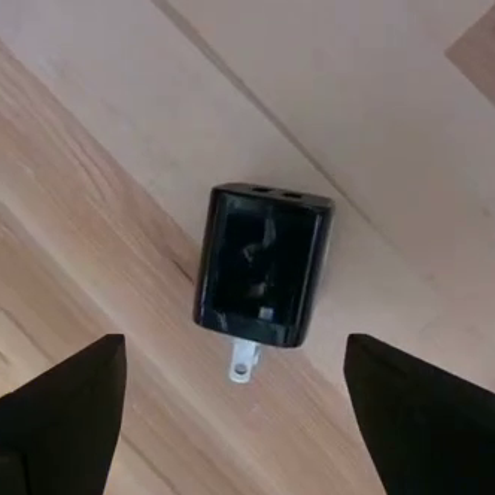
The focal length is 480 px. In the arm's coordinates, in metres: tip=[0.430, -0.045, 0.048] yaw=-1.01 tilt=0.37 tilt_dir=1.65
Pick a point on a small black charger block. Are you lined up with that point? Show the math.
Small black charger block: at (270, 222)
Where the gripper would land: (257, 334)
Offset right in the picture: about 0.003 m
Offset up in the picture: about 0.029 m
Picture right, in the arm's axes = (cos(yaw), sin(yaw)) = (cos(-1.01), sin(-1.01)) = (0.532, -0.847)
Picture up, in the arm's axes = (-sin(yaw), cos(yaw)) = (0.847, 0.532)
Move = offset right * picture right + offset up * picture up = 0.003 * (0.532, -0.847) + 0.029 * (0.847, 0.532) = (0.026, 0.013) m
Target = tip + move = (0.430, -0.045) + (0.026, 0.013) = (0.456, -0.032) m
Length of the move = sqrt(0.026^2 + 0.013^2) = 0.029 m
Lined up (within 0.02 m)? 0.029 >= 0.02, so no
